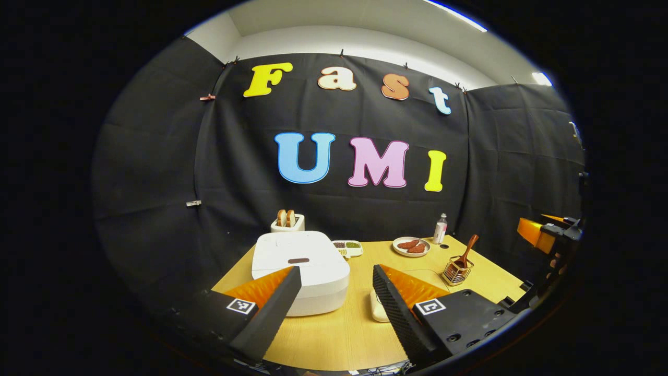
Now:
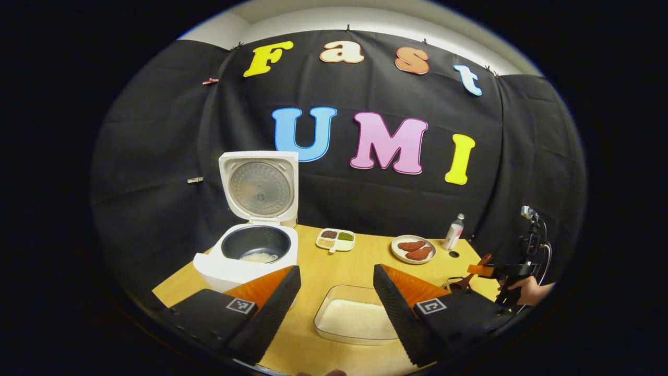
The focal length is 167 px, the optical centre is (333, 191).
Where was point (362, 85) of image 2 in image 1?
[356, 112]
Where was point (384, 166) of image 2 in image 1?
[376, 182]
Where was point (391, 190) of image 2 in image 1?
[382, 202]
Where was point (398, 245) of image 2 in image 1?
[398, 245]
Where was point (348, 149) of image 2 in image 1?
[345, 170]
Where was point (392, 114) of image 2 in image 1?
[380, 137]
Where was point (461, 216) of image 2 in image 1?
[444, 215]
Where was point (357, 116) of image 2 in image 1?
[352, 141]
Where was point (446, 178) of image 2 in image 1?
[426, 188]
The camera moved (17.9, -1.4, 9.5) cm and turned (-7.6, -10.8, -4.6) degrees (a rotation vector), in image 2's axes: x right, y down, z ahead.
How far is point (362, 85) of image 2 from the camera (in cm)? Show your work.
Match in image 1: (356, 112)
Lens distortion: too large to triangulate
Depth: about 63.5 cm
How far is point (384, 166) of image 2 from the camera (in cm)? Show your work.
Match in image 1: (376, 182)
Lens distortion: small
Corrected for the turn = (376, 182) rotated by (7.6, 10.8, 4.6) degrees = (414, 163)
Disparity in x = 414 - 384 = 30 px
Pixels from centre = 414 - 333 = 81 px
Depth = (focal length * move right - pixels from centre * move ahead) / disparity = (167 * 17.9 - 81 * 9.5) / 30 = (2989.3 - 769.5) / 30 = 2219.8 / 30 = 74.0 cm
